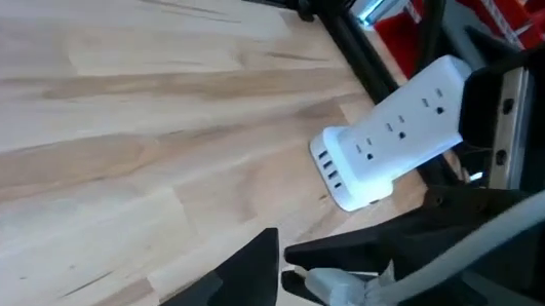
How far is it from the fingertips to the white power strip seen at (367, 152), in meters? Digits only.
0.208

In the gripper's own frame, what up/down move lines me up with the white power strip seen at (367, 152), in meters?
down: 0.022

